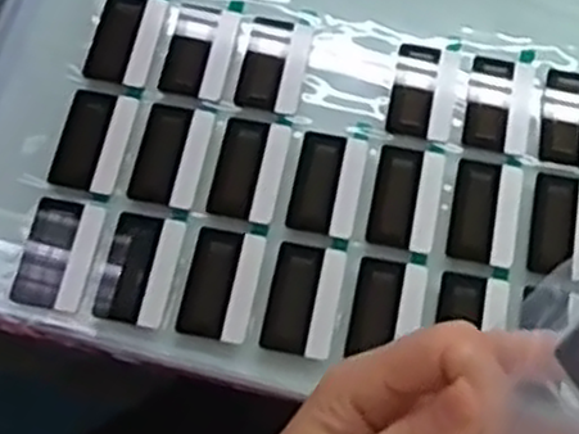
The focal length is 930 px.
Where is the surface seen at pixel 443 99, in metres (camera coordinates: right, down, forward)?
(0.082, -0.062, 0.488)

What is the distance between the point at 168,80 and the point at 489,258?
7.57 inches

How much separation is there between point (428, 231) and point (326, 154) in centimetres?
6.6

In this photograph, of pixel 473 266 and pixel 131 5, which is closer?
pixel 473 266

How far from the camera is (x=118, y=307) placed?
46.5cm

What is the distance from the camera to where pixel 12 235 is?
1.555 ft

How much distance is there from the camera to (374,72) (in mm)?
497

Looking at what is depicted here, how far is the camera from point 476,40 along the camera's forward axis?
19.62 inches

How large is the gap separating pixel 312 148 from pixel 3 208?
15.8 centimetres

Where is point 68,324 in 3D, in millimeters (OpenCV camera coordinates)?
(-106, 51, 464)

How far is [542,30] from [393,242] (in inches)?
5.92

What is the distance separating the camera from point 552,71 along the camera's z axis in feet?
1.610

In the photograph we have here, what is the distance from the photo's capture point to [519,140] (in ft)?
1.573

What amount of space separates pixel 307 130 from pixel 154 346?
0.133 metres

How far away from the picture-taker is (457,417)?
28.1 cm

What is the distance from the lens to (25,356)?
97.2 cm

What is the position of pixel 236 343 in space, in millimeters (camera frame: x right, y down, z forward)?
(-25, 61, 458)

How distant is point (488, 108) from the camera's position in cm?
48.6

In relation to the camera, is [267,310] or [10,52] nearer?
[267,310]

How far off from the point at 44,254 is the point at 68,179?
1.59 inches
